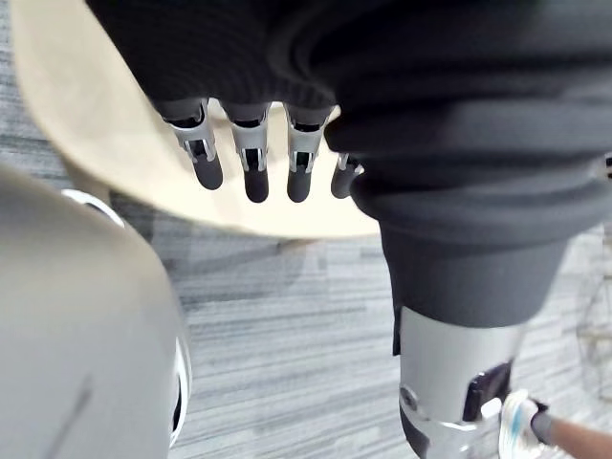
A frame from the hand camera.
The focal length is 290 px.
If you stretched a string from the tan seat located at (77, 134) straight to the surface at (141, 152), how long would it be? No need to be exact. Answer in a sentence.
The distance separating the tan seat located at (77, 134) and the surface at (141, 152) is roughly 4 cm.
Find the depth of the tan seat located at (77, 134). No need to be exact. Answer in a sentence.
The depth of the tan seat located at (77, 134) is 19 cm.
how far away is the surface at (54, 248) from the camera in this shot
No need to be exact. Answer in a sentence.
From where the picture was taken, the surface at (54, 248) is about 13 cm away.
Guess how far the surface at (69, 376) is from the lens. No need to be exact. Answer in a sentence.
From the lens, the surface at (69, 376) is about 12 cm away.
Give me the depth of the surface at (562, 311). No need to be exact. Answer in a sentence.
The distance from the camera to the surface at (562, 311) is 122 cm.
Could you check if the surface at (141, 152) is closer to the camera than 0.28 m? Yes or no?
Yes.
